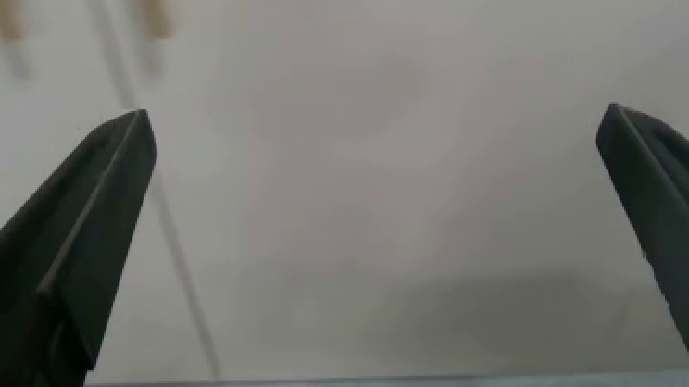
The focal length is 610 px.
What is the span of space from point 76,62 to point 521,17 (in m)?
0.26

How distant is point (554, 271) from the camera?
21.46 inches

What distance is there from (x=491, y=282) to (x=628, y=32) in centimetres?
26.5

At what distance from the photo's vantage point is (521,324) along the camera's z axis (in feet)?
2.02

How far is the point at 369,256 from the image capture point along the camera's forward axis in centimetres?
51.5

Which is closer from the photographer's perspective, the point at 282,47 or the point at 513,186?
the point at 282,47

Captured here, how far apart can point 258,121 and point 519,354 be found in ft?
1.39

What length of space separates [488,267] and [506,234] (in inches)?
1.82

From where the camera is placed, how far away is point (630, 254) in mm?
534

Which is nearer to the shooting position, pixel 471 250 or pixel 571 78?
pixel 571 78

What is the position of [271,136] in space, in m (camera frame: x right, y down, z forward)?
(-0.049, -0.039, 0.406)

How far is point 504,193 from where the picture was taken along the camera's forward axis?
0.46 metres

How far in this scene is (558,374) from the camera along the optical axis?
79.6 centimetres

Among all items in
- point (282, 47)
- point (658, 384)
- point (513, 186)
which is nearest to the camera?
point (282, 47)

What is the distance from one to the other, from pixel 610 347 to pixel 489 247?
0.828 feet

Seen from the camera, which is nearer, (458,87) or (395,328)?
(458,87)

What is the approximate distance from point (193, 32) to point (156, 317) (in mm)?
321

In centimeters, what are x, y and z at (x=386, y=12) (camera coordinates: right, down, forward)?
(2.4, -10.4, 34.0)

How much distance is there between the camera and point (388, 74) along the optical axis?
0.37m

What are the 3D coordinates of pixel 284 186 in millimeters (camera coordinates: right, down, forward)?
(-44, -6, 444)

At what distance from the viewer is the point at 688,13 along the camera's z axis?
1.154 feet

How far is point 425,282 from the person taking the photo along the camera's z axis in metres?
0.55

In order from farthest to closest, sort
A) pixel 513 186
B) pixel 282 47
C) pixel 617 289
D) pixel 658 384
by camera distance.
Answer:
1. pixel 658 384
2. pixel 617 289
3. pixel 513 186
4. pixel 282 47
